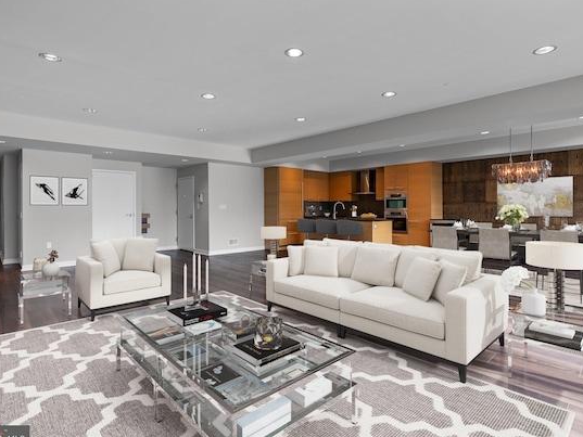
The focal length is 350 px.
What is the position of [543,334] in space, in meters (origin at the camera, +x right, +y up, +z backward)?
(1.82, -0.84, -2.45)

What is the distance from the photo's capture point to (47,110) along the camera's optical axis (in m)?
5.19

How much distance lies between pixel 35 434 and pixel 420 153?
332 inches

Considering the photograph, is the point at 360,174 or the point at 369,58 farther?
the point at 360,174

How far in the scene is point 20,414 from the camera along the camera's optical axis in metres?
2.13

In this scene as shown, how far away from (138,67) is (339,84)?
2205 mm

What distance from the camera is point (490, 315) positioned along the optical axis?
272 cm

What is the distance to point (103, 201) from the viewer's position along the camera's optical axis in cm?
818

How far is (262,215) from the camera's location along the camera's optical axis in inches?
391

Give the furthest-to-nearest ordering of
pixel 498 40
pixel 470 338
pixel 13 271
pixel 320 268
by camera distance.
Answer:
pixel 13 271 → pixel 320 268 → pixel 498 40 → pixel 470 338

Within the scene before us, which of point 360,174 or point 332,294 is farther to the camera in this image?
point 360,174

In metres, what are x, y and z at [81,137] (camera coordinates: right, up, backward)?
(-3.62, 1.41, -6.13)

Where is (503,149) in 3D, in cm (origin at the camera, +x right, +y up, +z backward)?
(442, 145, -710)

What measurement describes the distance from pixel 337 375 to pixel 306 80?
3184mm

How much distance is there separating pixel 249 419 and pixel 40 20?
320 cm

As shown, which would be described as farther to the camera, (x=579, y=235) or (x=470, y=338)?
(x=579, y=235)

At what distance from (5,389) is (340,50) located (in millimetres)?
3731

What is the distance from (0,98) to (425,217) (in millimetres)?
8186

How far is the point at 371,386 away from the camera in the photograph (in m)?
2.39

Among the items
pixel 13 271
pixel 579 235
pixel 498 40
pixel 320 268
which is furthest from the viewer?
pixel 13 271

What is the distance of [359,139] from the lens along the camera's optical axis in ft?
20.3

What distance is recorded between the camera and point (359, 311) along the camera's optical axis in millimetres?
3008

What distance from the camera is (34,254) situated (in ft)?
22.6
